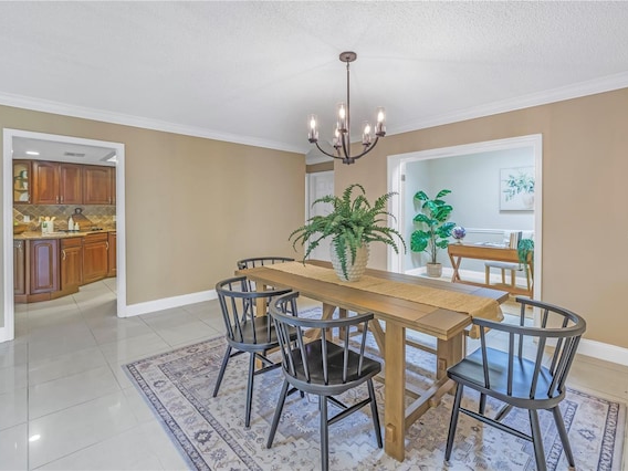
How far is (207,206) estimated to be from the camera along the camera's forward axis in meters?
4.52

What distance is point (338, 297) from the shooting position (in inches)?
77.3

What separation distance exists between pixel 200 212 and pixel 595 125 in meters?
4.38

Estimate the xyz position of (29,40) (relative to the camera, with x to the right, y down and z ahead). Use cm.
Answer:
(-187, -128, 213)

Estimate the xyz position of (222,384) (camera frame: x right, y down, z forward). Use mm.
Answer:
(-671, 1094, 2378)

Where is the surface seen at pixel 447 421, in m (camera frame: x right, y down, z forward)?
(0.81, 1.13, 1.95)

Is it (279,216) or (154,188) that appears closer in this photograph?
(154,188)

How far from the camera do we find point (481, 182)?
598 cm

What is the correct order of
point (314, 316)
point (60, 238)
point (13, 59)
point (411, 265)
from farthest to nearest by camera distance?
point (411, 265)
point (60, 238)
point (314, 316)
point (13, 59)

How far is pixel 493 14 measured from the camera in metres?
1.84

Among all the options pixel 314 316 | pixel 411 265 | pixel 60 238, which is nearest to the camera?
pixel 314 316

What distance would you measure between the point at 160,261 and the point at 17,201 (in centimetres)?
334

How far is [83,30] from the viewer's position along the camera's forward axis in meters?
2.00

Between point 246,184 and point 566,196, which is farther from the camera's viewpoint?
point 246,184

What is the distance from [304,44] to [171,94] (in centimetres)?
158

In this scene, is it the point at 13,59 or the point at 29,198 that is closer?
the point at 13,59

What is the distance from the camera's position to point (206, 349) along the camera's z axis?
2.95 metres

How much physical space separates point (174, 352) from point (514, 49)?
11.8 feet

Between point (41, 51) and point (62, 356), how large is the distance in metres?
2.43

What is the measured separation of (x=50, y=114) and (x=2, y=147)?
1.75 ft

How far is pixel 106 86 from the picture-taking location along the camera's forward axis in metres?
2.88

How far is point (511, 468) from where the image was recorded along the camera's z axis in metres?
1.60

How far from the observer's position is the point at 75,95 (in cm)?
309
